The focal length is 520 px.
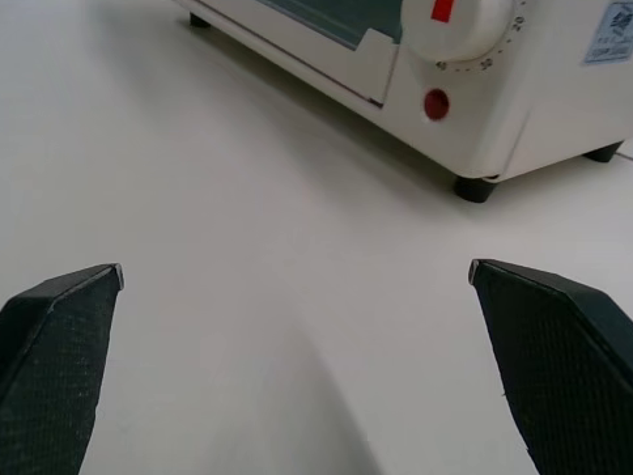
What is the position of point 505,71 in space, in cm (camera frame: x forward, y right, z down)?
(21.1, 7.4, -6.6)

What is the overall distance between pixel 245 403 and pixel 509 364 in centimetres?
8.2

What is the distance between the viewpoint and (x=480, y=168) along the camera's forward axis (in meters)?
0.23

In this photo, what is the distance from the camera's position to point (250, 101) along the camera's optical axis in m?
0.34

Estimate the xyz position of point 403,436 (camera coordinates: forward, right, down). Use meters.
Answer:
(0.144, 0.024, 0.056)

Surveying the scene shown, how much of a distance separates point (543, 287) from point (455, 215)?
18.2cm

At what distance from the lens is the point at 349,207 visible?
0.834ft

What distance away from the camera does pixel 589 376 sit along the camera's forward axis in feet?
0.23

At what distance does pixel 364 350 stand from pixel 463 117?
116mm

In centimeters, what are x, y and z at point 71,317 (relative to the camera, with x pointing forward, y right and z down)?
(7.6, -3.8, 1.2)

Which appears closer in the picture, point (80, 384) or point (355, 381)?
point (80, 384)

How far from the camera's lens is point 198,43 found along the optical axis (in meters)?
0.42

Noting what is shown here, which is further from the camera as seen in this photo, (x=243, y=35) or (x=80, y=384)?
(x=243, y=35)

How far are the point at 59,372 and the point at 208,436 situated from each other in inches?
2.93

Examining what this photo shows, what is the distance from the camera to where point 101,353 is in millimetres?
89

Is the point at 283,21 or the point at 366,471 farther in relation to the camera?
the point at 283,21

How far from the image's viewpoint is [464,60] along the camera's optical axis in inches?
8.67

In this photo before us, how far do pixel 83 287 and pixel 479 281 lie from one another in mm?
73

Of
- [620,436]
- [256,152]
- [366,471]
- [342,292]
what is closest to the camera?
[620,436]

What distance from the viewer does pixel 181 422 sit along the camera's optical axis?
0.14 metres

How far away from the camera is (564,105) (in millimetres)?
245

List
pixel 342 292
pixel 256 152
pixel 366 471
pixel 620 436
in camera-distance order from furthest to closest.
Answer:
pixel 256 152, pixel 342 292, pixel 366 471, pixel 620 436
